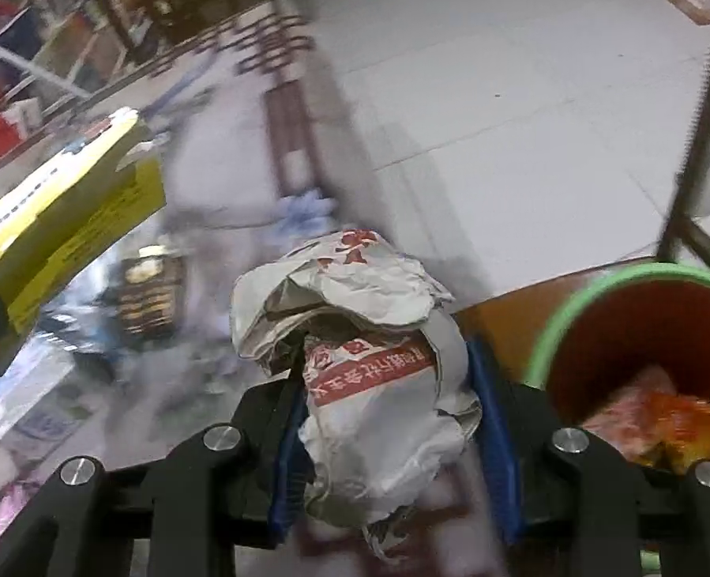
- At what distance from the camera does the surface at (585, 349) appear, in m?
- 0.396 m.
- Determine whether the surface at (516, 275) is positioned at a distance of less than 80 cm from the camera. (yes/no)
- No.
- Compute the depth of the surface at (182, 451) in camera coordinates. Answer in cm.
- 7.8 cm.
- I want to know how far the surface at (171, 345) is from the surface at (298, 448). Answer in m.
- 0.310 m.
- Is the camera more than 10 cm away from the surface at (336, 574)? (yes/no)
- Yes.
